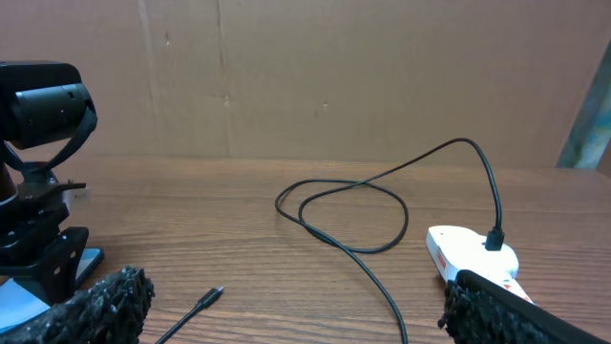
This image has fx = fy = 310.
Question: Tell me the distance from the viewpoint to the point at (310,212). I need it in centimetres. Tell me briefly.
Answer: Somewhere near 46.1 centimeters.

Question: Can you tell if the point at (322,232) is more than 18 centimeters away from the camera? Write 1 for yes and 0 for no.
Answer: 1

Question: Can you see whether the point at (240,18) or the point at (275,289) is farther from the camera? Tell me briefly.
Answer: I think the point at (240,18).

Question: what depth is the point at (142,69) at
I need it in centimetres. Tell me briefly.
Answer: 57.8 centimeters, roughly.

Question: What is the distance between the camera and the point at (539,98)? I need it in centimetres. Tell me briefly.
Answer: That's 56.6 centimeters.

